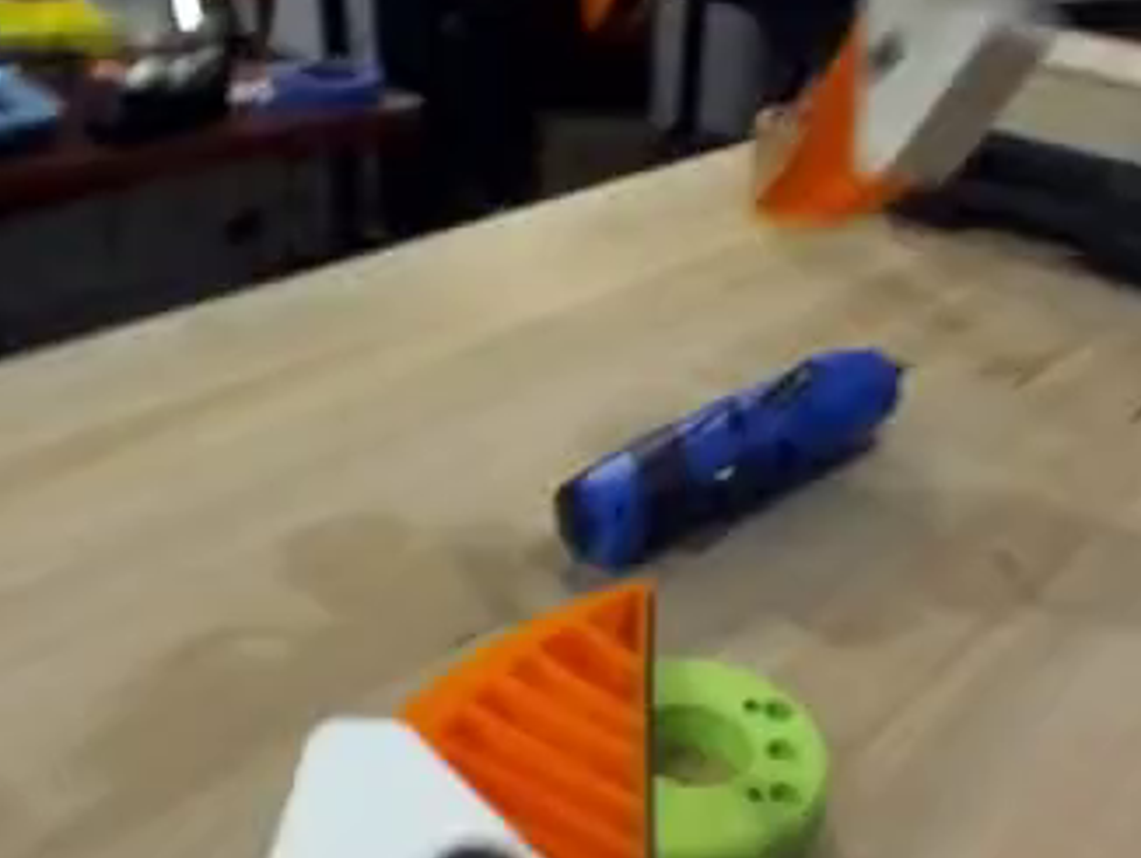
Prompt: How wide is the blue screwdriver from the gripper's point of view in mm? Leave out the unit.
Response: 50

Prompt: Distance from the blue screwdriver near (726, 457) to the lime-green disc near (733, 772) in mm? Leave out the unit.
Response: 161

Prompt: Checking: how far is the lime-green disc from my camera right now in mm? Leave out the unit.
Response: 411

